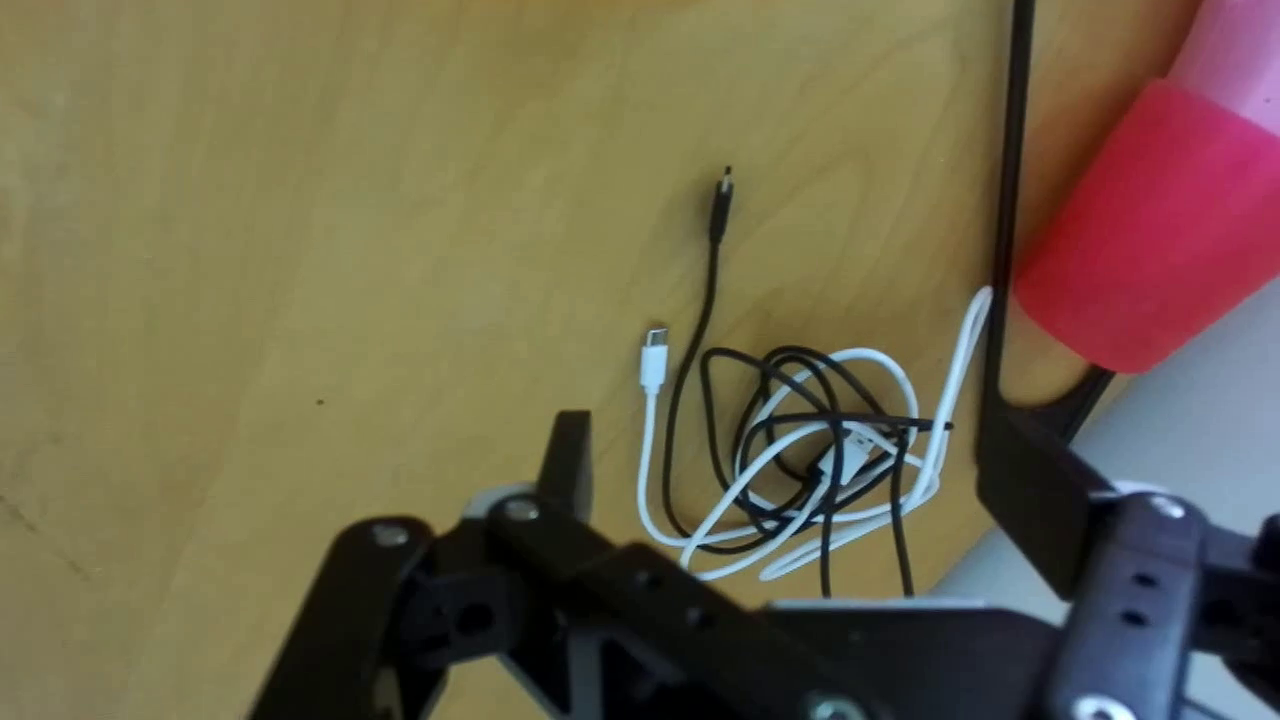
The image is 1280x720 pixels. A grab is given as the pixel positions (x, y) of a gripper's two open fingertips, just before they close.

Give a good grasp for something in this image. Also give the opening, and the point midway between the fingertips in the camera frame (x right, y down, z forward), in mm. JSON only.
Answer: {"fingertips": [[648, 209], [782, 208]], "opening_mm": 50, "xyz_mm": [26, -56, 265]}

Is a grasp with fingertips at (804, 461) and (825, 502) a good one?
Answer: No

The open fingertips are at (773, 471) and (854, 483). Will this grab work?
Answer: Yes

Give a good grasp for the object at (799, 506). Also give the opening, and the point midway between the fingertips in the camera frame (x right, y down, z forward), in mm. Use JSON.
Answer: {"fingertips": [[781, 477], [851, 475]], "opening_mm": 33, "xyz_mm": [77, 51, 327]}

